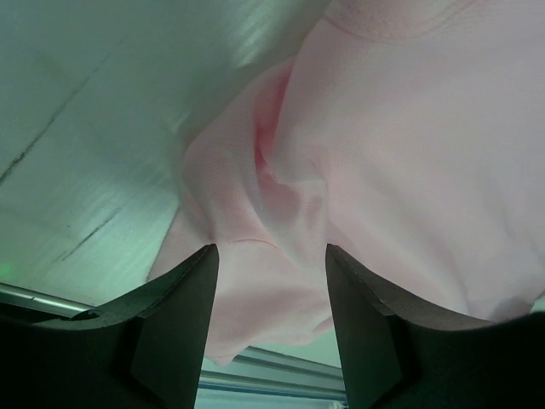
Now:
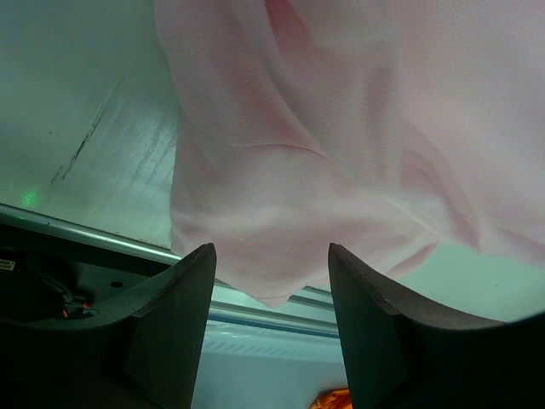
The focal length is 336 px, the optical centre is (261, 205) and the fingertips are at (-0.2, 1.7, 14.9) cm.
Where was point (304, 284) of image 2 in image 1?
[248, 344]
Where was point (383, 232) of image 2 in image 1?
[312, 298]
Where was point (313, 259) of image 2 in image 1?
[257, 322]
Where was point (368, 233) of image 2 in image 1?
[301, 298]
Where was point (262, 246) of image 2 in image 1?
[220, 313]
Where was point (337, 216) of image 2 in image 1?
[279, 286]
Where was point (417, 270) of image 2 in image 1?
[326, 333]
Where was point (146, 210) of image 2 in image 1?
[122, 287]
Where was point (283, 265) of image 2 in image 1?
[235, 327]
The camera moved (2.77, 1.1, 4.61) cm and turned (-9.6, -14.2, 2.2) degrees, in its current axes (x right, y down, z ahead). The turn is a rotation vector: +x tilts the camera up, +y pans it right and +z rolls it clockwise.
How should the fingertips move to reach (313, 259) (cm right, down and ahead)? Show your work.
Same point in image 1: (257, 322)
Lens distortion: small
Without the rotation = (257, 322) rotated by (9.6, 14.2, -2.2) degrees = (344, 262)
Shift in x = 344 - 313 = 31 px
Pixels from centre = 344 - 261 = 83 px
Depth = (focal length * move right - pixels from centre * move ahead) / shift = (336 * 2.77 - 83 * 4.61) / 31 = (930.72 - 382.63) / 31 = 548.09 / 31 = 17.7 cm
Right of the camera = (x - centre x) * depth / focal length = (313 - 261) * 17.7 / 336 = 2.7 cm
Down from the camera = (y - centre y) * depth / focal length = (259 - 205) * 17.7 / 336 = 2.8 cm
Offset = (right, down, depth) - fingertips = (2.7, 2.8, 17.7) - (-0.2, 1.7, 14.9) = (2.9, 1.1, 2.8) cm
Between the fingers? no
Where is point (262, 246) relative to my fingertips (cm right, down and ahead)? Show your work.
Same point in image 1: (220, 313)
Lens distortion: small
Without the rotation = (220, 313) rotated by (9.6, 14.2, -2.2) degrees = (307, 253)
Shift in x = 307 - 262 = 45 px
Pixels from centre = 307 - 261 = 46 px
Depth = (focal length * move right - pixels from centre * move ahead) / shift = (336 * 2.77 - 46 * 4.61) / 45 = (930.72 - 212.06) / 45 = 718.66 / 45 = 16.0 cm
Right of the camera = (x - centre x) * depth / focal length = (262 - 261) * 16.0 / 336 = 0.0 cm
Down from the camera = (y - centre y) * depth / focal length = (246 - 205) * 16.0 / 336 = 2.0 cm
Offset = (right, down, depth) - fingertips = (0.0, 2.0, 16.0) - (-0.2, 1.7, 14.9) = (0.2, 0.3, 1.1) cm
Between the fingers? yes
